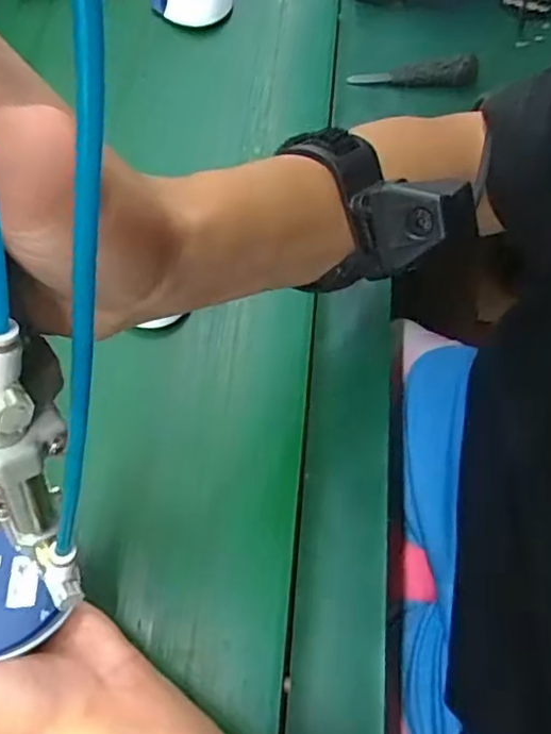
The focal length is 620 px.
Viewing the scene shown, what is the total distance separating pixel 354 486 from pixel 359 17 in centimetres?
45.9

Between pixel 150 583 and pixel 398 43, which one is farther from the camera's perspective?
pixel 398 43

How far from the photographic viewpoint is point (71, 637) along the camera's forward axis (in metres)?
0.298

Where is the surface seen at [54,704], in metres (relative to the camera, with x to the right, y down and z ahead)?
(-0.096, 0.146, 0.271)

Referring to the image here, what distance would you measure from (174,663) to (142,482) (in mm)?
107

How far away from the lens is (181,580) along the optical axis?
14.83 inches

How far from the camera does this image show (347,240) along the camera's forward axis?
0.886ft

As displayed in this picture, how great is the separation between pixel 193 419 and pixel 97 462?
0.217 ft

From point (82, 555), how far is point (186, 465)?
0.273 feet

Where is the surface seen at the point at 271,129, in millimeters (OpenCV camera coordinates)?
(-4, -250, 646)

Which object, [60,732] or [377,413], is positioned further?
[377,413]

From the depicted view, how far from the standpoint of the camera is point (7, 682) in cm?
26.8

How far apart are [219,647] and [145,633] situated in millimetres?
43

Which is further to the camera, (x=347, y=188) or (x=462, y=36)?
(x=462, y=36)

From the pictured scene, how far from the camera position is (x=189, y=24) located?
571mm

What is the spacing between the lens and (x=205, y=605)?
1.211 feet

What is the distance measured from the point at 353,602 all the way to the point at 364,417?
111mm

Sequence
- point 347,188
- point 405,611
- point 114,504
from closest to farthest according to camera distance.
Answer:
1. point 347,188
2. point 114,504
3. point 405,611

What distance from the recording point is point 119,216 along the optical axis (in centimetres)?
14.4

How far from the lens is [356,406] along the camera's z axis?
40.4 cm

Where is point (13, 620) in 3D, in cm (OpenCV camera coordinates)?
(-11.9, 11.5, 28.2)

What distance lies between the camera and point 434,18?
23.01 inches

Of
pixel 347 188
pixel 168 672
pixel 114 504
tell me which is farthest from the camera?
pixel 114 504
